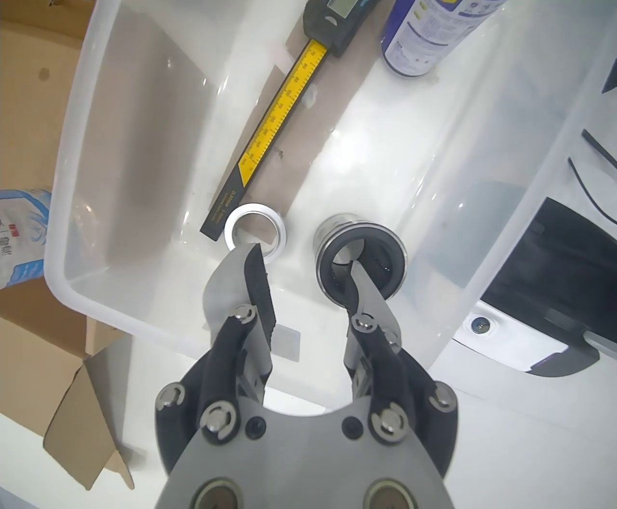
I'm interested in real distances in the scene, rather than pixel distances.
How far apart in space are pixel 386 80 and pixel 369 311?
16.8 cm

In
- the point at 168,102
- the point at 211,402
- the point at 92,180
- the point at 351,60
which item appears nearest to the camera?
the point at 211,402

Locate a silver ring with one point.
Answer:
[234,219]

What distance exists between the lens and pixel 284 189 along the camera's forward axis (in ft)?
0.604

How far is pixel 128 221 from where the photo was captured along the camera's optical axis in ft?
0.450

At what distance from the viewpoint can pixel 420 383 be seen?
75 millimetres

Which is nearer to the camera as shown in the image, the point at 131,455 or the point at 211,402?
the point at 211,402

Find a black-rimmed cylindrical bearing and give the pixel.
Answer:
(386, 250)

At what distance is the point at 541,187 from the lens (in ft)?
0.304

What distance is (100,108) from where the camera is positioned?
9.1 centimetres

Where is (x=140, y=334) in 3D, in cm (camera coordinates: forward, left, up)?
(11.5, 8.4, -3.6)

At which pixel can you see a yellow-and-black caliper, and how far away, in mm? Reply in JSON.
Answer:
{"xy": [275, 126], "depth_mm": 163}

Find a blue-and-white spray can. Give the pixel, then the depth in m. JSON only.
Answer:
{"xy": [429, 33], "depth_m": 0.107}

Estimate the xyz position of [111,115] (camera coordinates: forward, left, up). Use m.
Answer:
(0.097, 0.087, 0.067)

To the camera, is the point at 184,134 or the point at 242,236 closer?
the point at 184,134

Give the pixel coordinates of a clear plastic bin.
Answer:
[62,144]

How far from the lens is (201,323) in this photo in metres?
0.136

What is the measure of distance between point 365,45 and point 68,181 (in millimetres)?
199

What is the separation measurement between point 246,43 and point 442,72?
0.143 m

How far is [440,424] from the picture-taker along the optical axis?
0.064 metres

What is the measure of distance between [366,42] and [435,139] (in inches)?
3.35

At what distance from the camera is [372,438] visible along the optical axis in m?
0.056
